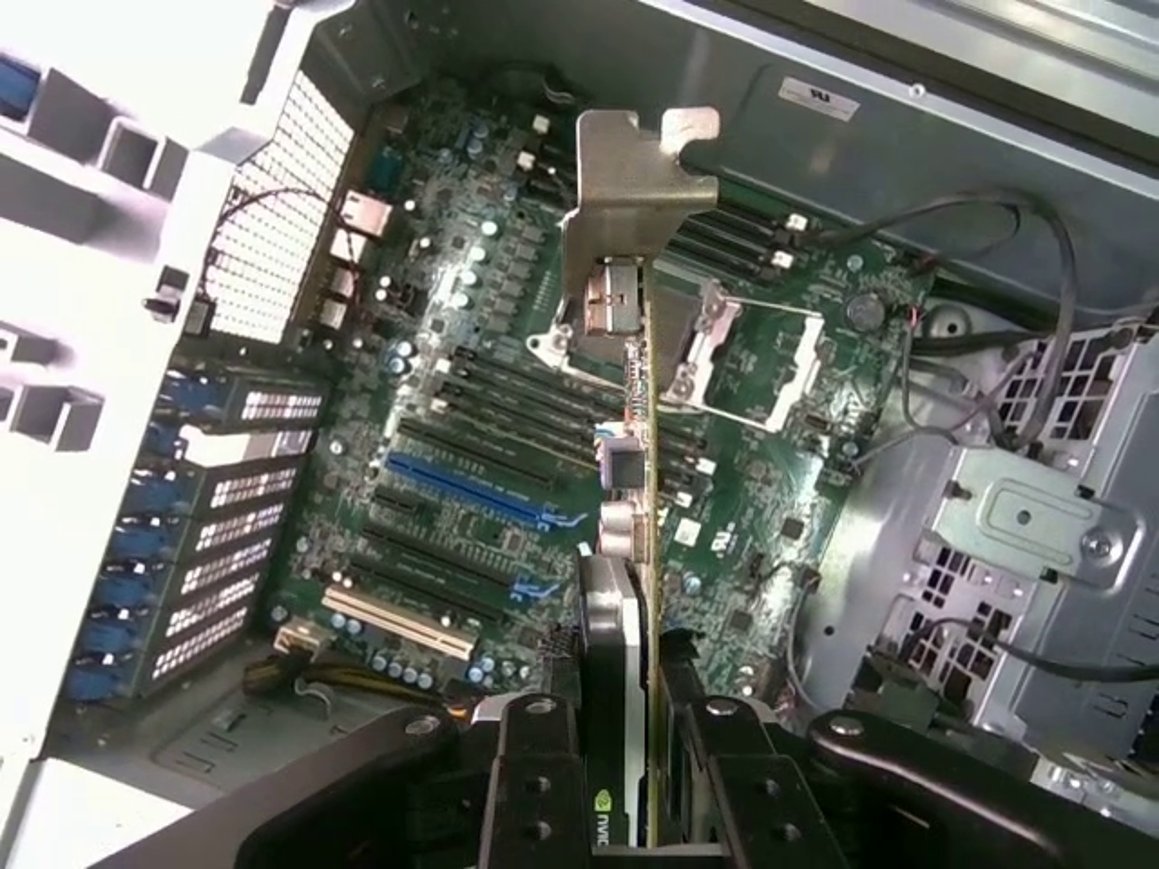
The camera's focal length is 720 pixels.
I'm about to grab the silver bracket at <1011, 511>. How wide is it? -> Maybe 4.8 cm.
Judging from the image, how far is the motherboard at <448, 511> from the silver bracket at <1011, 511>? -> Estimated: 27.5 cm.
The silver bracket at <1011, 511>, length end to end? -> I'd say 8.7 cm.
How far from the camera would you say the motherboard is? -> It's 39.5 cm away.
